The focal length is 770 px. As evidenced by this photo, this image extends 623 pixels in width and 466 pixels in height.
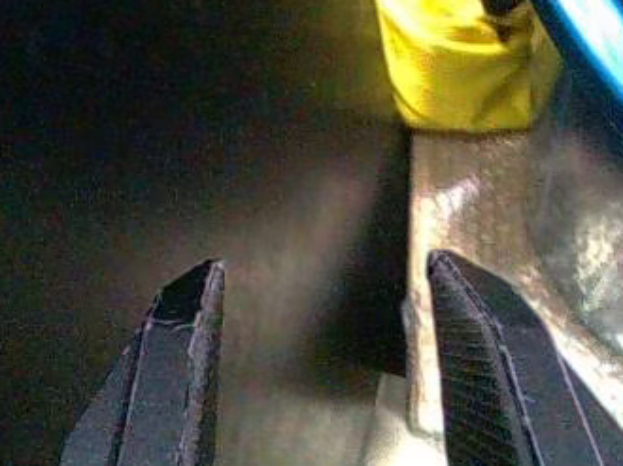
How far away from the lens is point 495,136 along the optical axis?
1.726ft

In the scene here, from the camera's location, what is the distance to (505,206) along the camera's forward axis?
50.1 cm

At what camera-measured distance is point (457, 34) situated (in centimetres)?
45.7

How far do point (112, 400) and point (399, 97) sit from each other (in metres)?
0.455

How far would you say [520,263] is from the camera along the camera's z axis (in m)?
0.479

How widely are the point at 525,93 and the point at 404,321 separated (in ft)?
0.593

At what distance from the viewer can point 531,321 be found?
9.2 centimetres

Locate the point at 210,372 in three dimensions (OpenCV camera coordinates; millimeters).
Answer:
(-13, 18, 97)

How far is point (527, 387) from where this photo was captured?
0.272 ft

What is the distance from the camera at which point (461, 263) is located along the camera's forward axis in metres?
0.110

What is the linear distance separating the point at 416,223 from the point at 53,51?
16.65 inches

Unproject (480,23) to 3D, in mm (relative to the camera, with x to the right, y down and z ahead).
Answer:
(96, -121, 447)

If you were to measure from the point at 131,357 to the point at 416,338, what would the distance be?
1.475 ft

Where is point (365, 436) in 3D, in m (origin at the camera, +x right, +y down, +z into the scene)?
(0.044, 0.175, 0.676)

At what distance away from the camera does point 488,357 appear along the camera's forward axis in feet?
0.289

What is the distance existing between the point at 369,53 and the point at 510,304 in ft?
1.177

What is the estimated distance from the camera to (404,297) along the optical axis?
1.917ft
